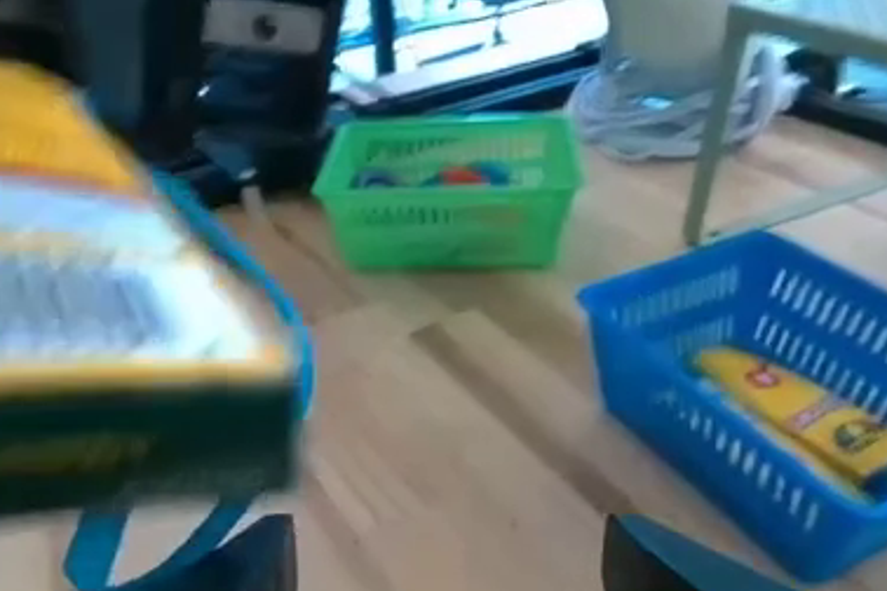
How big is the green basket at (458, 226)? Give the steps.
Physical span ≈ 14.5 cm
Opposite edges: (320, 198), (576, 189)
Apparent span = √((576 - 320)² + (198 - 189)²) = 256 px
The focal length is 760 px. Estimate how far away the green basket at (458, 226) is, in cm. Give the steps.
Distance = focal length × physical span / apparent span = 760 × 14.5 / 256 = 43.0 cm
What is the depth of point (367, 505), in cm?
32.6
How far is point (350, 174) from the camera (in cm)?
50.6
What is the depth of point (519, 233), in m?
0.446
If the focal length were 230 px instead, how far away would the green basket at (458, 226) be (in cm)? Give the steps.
Distance = focal length × physical span / apparent span = 230 × 14.5 / 256 = 13.0 cm
